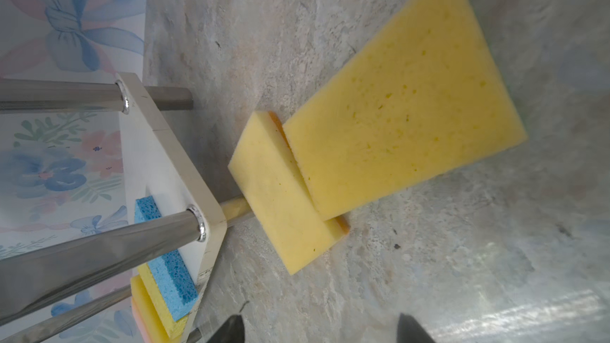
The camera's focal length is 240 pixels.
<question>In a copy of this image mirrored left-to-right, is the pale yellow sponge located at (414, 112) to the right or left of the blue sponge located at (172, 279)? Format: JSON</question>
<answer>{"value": "left"}</answer>
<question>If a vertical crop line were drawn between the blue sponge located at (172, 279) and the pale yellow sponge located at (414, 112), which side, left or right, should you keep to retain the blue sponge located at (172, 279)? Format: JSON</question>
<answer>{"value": "left"}</answer>
